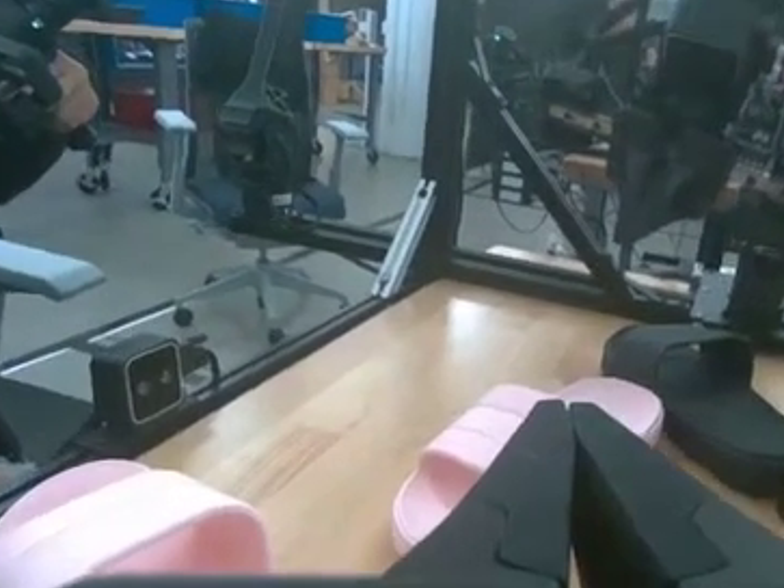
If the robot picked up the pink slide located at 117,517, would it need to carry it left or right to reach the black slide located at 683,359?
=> Right.
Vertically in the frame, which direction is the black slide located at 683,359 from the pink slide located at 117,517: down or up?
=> Up.
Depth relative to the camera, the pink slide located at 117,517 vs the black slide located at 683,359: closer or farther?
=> Closer.
